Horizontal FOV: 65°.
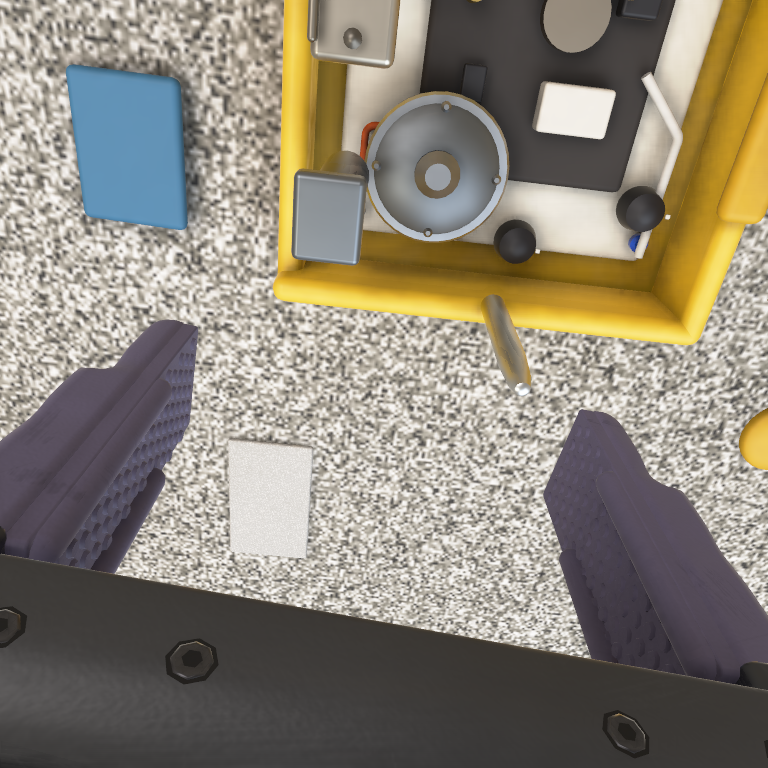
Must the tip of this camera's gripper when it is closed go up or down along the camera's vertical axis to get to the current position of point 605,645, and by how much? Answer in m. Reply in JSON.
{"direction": "down", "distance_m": 0.041}

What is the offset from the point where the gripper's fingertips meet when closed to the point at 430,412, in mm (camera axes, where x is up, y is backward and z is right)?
(-24, -533, 53)

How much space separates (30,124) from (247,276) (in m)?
0.23

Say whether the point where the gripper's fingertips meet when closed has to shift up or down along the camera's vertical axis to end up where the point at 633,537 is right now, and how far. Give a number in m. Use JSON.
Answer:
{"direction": "down", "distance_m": 0.020}

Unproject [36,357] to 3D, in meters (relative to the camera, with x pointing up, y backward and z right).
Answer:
(0.029, -0.662, -0.380)

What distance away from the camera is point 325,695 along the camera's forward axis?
5.7cm

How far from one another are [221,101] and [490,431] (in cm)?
43.6

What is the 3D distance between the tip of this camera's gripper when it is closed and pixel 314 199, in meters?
0.21

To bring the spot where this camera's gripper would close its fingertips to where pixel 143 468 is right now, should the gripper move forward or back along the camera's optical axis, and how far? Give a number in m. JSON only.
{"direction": "back", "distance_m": 0.034}

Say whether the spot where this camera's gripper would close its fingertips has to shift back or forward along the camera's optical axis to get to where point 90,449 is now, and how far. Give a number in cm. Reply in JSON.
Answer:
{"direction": "back", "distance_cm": 5.8}

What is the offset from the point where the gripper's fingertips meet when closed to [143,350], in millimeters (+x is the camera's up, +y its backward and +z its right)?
(15, 28, -49)

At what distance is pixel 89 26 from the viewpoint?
0.51 metres

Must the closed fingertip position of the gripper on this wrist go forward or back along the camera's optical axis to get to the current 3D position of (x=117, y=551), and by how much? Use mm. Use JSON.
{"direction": "back", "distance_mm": 45}

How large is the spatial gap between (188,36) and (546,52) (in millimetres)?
295

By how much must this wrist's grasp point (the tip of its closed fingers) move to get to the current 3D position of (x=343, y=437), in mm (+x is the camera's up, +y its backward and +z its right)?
(-54, -552, -47)

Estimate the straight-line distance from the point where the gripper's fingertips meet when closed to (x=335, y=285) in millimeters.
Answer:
364

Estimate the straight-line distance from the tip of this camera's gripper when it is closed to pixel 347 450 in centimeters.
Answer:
56.7

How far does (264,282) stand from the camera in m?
0.61

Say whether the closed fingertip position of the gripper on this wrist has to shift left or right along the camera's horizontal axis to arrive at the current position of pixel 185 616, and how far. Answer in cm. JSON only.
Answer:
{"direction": "left", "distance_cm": 1.9}

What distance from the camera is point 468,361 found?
653mm
